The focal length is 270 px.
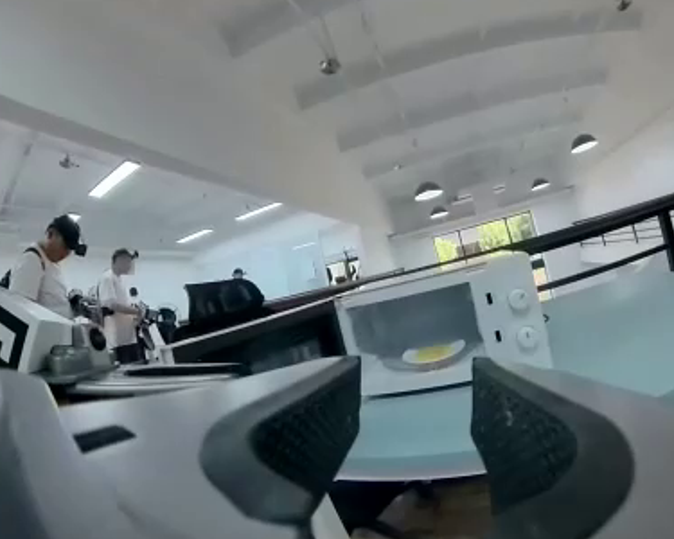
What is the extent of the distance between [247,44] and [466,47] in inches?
105.28

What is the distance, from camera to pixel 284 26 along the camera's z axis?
84.61 inches

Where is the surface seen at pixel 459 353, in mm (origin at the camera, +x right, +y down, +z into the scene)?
(270, 201, 577)

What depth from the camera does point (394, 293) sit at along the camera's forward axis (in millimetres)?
565

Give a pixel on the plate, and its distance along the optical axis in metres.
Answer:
(432, 353), 0.628 metres

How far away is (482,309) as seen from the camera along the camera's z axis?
489 mm

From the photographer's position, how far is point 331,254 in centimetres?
576.7

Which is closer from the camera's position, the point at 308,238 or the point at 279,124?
the point at 279,124

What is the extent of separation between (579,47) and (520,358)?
4881 millimetres

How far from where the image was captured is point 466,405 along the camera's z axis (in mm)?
458

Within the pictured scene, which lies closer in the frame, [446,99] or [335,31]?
[335,31]

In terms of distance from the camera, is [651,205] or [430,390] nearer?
[430,390]

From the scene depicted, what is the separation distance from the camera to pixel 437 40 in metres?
2.439

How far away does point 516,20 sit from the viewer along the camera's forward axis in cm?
194.9

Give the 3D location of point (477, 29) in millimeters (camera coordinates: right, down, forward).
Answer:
(1568, -2942, 2205)

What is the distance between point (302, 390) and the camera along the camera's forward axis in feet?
0.276

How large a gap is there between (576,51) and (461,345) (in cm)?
487.9

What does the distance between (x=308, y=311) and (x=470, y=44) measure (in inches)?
152.33
